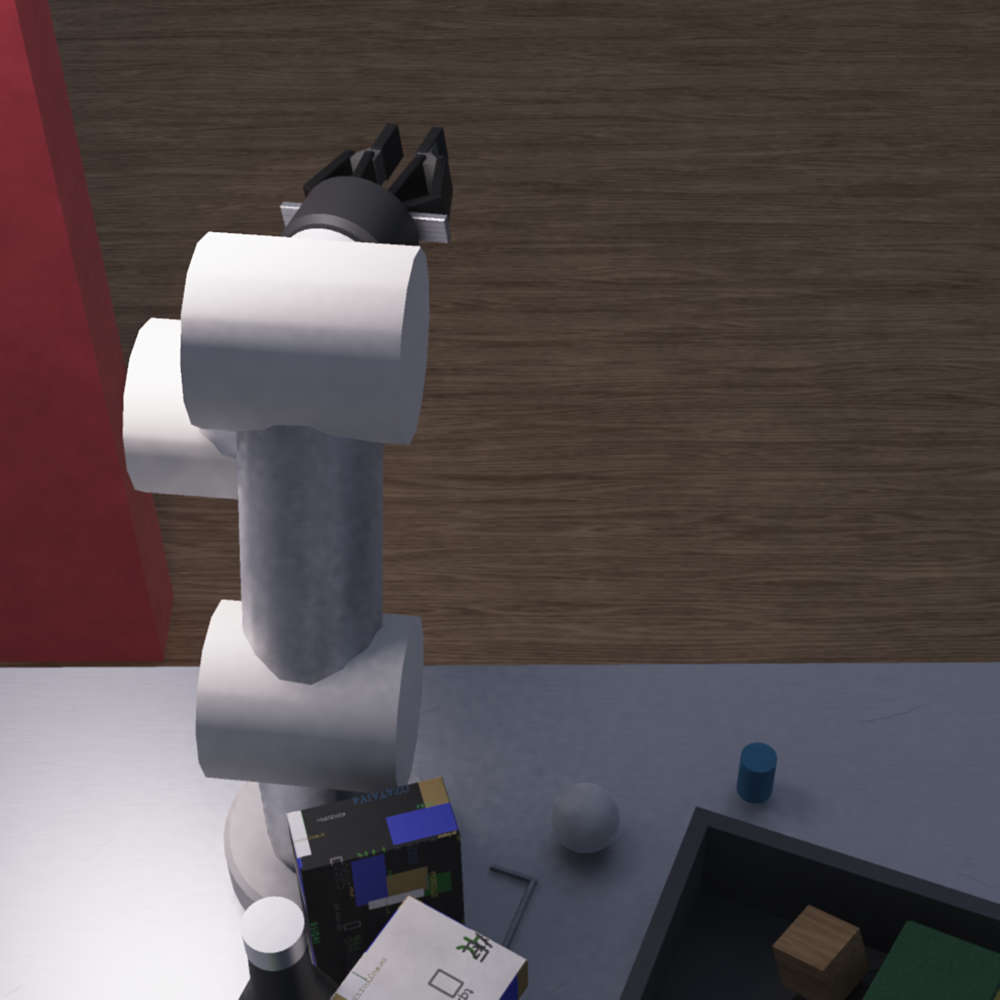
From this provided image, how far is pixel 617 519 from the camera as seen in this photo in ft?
8.38

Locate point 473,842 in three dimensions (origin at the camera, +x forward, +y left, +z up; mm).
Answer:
(1227, 17, -214)

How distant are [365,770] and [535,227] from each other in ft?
6.50

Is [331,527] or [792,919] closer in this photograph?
[331,527]

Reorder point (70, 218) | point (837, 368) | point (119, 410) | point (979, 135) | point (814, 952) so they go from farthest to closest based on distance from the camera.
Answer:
point (979, 135) → point (837, 368) → point (119, 410) → point (70, 218) → point (814, 952)

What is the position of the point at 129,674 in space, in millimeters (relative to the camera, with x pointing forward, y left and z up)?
(1319, 249, -117)

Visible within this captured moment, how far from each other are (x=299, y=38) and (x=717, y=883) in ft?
7.83

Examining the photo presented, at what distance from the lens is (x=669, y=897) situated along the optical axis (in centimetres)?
111.2

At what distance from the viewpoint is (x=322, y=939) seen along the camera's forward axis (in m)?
1.06

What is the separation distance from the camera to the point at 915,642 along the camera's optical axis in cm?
241.1

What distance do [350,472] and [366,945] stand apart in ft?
0.88

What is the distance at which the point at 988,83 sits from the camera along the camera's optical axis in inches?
125.43

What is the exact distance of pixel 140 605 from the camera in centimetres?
232.2

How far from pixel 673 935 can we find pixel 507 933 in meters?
0.11

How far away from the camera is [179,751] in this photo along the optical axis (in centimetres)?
127.6

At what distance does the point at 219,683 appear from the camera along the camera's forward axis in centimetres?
105.4

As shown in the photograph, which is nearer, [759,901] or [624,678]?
[759,901]

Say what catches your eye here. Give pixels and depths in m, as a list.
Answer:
- hex key (523, 902): 1.192 m
- cube (820, 956): 1.081 m
